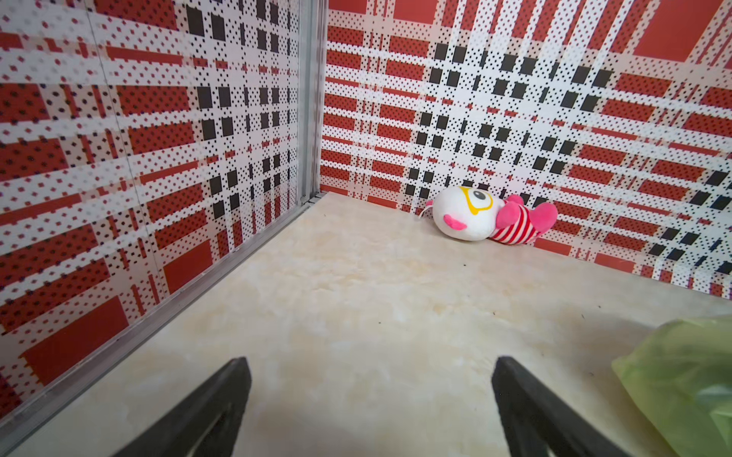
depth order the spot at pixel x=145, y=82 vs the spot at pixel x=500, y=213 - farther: the spot at pixel x=500, y=213
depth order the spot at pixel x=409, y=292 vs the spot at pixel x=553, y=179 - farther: the spot at pixel x=553, y=179
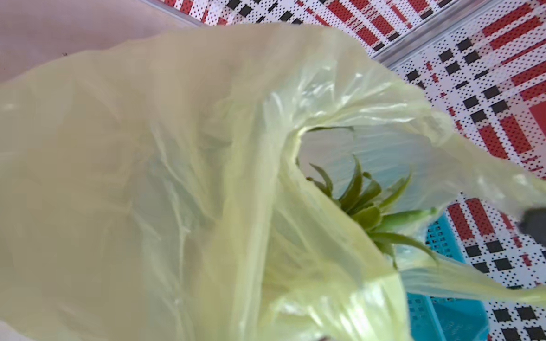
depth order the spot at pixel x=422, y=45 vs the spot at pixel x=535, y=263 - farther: the spot at pixel x=422, y=45
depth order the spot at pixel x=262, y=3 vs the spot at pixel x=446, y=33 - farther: the spot at pixel x=446, y=33
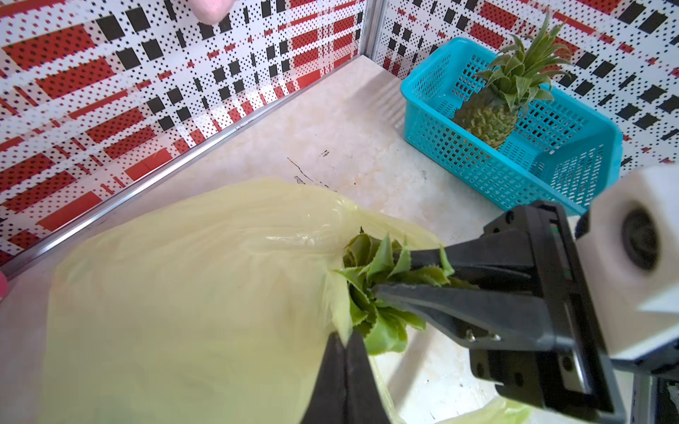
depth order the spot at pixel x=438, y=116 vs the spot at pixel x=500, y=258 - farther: the spot at pixel x=438, y=116
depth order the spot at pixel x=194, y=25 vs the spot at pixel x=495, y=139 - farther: the spot at pixel x=495, y=139
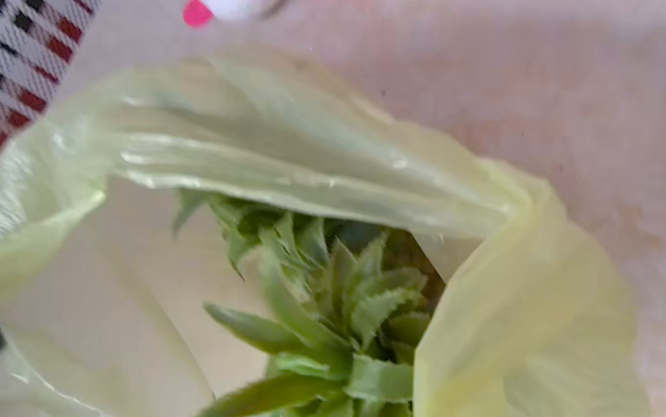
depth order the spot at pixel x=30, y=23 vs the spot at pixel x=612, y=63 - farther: the spot at pixel x=30, y=23
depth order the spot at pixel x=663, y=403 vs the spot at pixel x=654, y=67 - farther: the spot at pixel x=654, y=67
